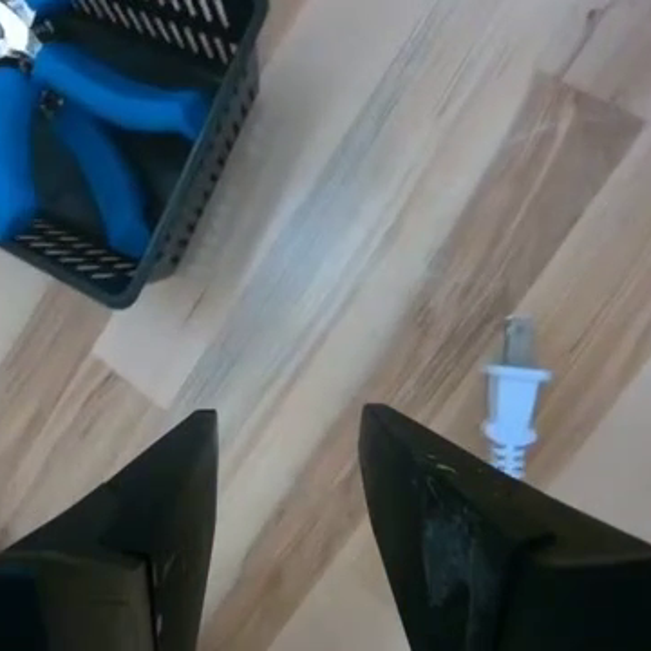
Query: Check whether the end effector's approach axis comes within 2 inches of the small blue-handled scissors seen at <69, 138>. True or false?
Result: false
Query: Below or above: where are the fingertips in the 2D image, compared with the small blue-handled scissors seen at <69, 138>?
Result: below
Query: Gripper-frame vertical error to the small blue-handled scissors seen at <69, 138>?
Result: 1.9 inches up
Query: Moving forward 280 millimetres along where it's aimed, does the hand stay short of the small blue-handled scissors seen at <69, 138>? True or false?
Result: false
